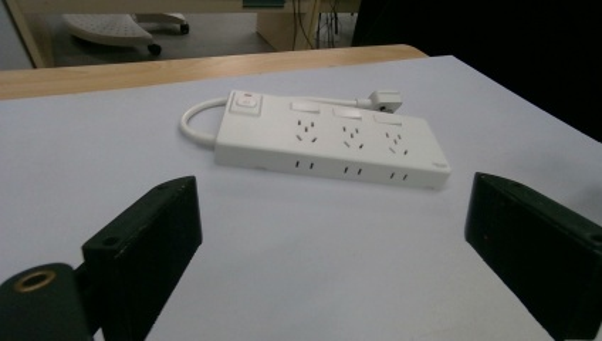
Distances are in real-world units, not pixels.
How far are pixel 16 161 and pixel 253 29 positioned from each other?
7.199 ft

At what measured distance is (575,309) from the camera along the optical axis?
6.3 centimetres

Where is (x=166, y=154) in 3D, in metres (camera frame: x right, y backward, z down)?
(-0.117, -0.268, -0.014)

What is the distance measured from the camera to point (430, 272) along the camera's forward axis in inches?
9.02

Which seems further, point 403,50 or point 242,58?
point 403,50

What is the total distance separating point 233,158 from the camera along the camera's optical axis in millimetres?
263

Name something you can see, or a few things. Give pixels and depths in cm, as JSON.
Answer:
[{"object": "plug", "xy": [385, 100], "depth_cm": 34.1}]

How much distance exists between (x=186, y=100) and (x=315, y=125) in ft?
0.475

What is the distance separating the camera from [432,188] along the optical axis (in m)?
0.296

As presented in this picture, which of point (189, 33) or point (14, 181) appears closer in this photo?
point (14, 181)

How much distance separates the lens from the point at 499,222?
3.29 inches

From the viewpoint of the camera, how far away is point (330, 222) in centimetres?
24.6

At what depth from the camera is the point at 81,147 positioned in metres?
0.257

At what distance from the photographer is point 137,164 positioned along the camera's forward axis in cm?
25.4

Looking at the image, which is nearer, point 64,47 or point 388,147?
point 388,147

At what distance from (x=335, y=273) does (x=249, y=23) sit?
236.4 centimetres

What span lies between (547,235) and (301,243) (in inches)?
6.77

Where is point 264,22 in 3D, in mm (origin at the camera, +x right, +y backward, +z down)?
(-240, -2012, -974)
